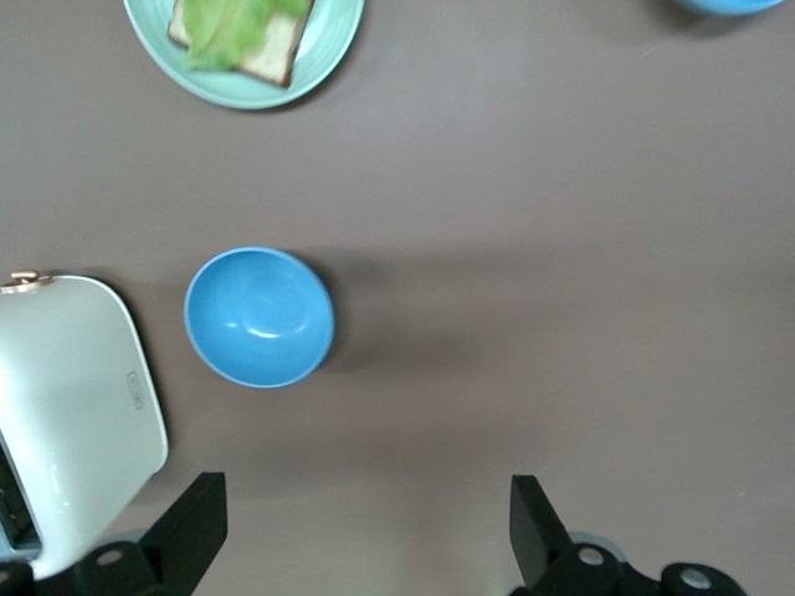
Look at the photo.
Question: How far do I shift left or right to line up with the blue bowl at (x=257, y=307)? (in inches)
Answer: left: 5.2 inches

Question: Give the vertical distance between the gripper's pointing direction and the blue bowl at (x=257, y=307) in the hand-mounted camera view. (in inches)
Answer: up: 1.2 inches

